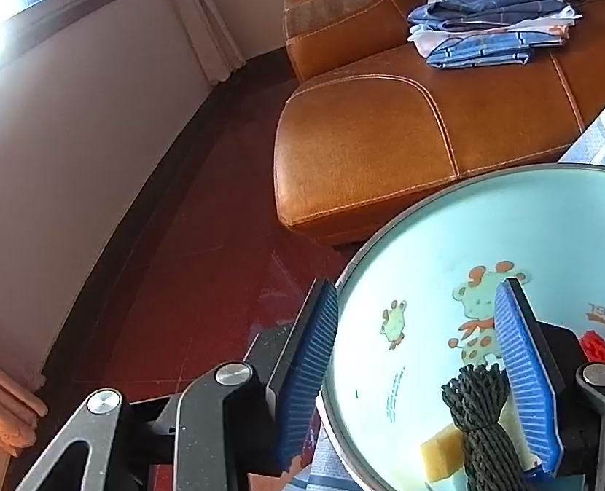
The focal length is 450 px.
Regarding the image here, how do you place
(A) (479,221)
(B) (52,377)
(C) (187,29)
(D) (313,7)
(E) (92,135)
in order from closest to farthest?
(A) (479,221)
(D) (313,7)
(B) (52,377)
(E) (92,135)
(C) (187,29)

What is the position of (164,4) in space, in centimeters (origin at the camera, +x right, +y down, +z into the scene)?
(-81.8, -123.7, 210.9)

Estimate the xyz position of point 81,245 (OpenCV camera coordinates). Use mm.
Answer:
(-800, 26, 1476)

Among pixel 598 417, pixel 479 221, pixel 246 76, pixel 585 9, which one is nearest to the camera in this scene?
pixel 598 417

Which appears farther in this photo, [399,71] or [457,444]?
[399,71]

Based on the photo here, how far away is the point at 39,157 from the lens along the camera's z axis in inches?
52.71

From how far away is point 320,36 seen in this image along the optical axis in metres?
1.082

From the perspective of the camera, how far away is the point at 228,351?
112.9cm

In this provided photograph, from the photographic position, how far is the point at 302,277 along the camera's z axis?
1.217 m

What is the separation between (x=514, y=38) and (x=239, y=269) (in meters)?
0.977

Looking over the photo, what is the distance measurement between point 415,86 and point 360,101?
118 mm

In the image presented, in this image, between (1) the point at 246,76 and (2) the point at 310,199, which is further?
(1) the point at 246,76

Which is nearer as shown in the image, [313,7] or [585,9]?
[585,9]

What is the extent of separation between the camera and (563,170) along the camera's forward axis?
226 mm

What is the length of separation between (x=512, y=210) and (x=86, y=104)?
68.25 inches

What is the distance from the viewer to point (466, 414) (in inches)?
11.30

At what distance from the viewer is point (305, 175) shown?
880 millimetres

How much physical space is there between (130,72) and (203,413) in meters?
2.085

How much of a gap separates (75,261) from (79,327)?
224 millimetres

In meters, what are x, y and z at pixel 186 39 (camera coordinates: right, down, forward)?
(-0.704, -1.102, 2.287)

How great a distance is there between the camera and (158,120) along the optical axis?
2.007m

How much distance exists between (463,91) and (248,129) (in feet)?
4.799

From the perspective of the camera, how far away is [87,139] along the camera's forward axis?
5.150 ft
